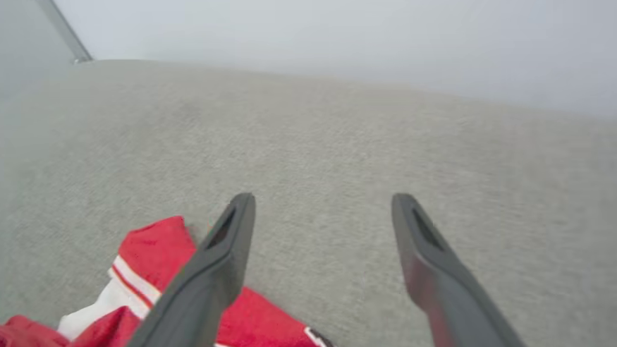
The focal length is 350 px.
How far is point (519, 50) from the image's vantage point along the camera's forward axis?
1.479ft

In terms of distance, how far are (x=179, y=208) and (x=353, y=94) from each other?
0.220 metres

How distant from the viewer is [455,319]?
0.067m

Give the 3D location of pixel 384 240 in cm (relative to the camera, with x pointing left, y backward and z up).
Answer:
(-5.2, -23.4, -4.5)

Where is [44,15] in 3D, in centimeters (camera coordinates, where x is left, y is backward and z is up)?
(65.5, -85.9, 39.4)

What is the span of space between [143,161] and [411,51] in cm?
40.3

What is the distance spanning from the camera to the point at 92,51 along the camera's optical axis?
0.948 m

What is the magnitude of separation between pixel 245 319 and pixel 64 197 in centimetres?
23.8

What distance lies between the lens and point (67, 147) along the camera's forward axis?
0.394 meters

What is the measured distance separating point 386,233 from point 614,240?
0.146 m

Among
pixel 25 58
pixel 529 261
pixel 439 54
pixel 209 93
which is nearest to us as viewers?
pixel 529 261

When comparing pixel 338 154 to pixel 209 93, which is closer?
pixel 338 154

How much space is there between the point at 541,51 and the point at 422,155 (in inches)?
11.50

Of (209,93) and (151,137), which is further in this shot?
(209,93)

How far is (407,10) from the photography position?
484 mm

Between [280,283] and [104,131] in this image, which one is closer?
[280,283]

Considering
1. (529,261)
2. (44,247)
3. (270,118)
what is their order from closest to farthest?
(529,261)
(44,247)
(270,118)

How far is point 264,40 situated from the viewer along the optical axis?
636 mm

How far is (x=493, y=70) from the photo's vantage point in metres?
0.483

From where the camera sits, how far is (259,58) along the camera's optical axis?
0.671 m

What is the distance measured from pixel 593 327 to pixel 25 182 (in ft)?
1.610

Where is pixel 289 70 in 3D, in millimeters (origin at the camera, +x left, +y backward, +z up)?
(35, -651, 194)

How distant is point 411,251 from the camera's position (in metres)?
0.086
